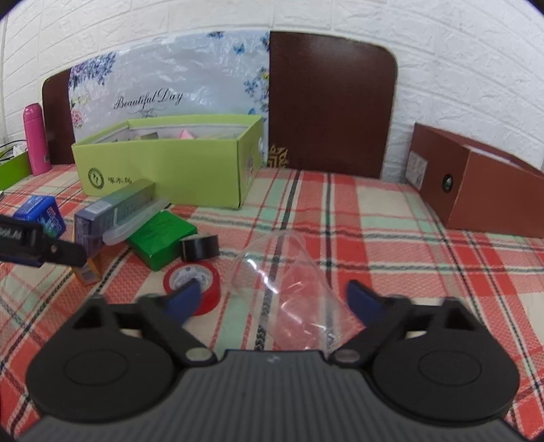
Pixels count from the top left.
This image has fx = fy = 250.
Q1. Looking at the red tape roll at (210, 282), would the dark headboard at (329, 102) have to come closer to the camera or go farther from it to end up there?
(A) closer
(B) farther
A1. (A) closer

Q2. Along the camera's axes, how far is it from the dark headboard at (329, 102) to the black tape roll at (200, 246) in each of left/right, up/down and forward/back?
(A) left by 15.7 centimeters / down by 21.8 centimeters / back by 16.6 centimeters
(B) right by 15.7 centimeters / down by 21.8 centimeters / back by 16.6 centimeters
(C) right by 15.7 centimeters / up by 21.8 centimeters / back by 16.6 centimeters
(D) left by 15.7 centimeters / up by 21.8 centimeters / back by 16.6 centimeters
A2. (A) left by 15.7 centimeters / down by 21.8 centimeters / back by 16.6 centimeters

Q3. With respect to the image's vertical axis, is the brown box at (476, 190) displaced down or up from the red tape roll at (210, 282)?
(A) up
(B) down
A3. (A) up

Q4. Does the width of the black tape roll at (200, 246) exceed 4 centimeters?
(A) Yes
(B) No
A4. (B) No

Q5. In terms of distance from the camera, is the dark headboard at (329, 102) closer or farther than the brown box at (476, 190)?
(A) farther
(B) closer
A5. (A) farther

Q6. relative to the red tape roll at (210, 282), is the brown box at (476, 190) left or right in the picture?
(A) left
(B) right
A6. (B) right

